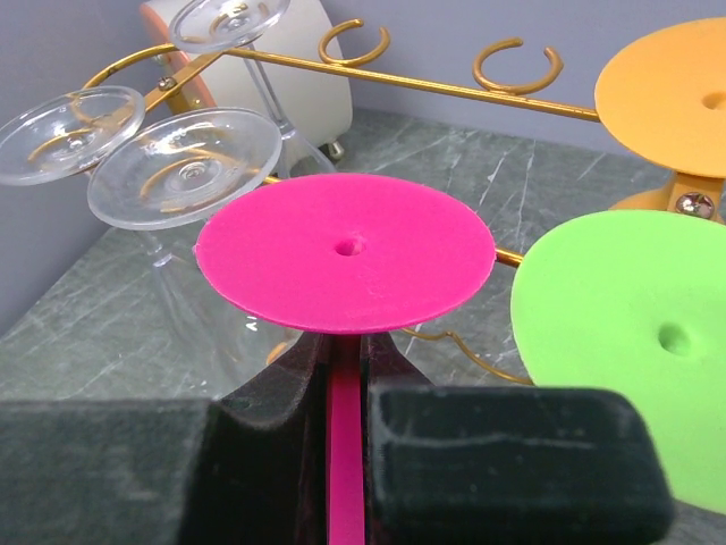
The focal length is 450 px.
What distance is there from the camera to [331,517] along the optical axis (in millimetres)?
86

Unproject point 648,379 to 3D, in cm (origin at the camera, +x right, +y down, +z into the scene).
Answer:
(5.8, 2.3, 9.3)

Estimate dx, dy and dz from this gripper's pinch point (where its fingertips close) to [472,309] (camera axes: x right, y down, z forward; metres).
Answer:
(0.115, 0.027, 0.344)

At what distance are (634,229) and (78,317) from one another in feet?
2.151

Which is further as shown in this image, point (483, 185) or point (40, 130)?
point (483, 185)

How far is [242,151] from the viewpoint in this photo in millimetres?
156

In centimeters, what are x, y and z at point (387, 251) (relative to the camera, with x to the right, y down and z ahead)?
(0.4, -0.5, 11.5)

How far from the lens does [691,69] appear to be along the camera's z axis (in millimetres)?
154

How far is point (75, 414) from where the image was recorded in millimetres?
33

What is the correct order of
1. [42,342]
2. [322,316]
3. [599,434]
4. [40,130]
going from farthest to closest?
[42,342] > [40,130] > [322,316] > [599,434]

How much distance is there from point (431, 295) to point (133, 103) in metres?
0.172

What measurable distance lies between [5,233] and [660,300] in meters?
0.736

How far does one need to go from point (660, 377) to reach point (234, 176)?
13.2 centimetres

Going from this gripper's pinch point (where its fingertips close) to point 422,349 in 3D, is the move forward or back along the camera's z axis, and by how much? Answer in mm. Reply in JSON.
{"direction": "forward", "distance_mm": 327}

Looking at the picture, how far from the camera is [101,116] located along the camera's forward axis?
0.653ft

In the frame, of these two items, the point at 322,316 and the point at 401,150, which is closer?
the point at 322,316

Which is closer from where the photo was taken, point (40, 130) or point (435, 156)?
point (40, 130)

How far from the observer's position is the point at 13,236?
0.595 m

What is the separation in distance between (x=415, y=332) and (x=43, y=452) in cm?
46.6

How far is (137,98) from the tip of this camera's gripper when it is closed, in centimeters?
14.5

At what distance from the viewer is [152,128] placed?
0.176 metres

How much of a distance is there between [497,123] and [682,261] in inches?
23.00

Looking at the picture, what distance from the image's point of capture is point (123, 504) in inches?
1.14

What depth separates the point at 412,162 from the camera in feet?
2.120

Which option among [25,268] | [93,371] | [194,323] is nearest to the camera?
[194,323]

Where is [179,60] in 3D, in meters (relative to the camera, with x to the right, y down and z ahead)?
(-0.208, -0.226, 0.480)

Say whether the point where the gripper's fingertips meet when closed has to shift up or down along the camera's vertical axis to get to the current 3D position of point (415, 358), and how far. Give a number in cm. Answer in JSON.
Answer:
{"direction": "down", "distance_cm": 7.7}
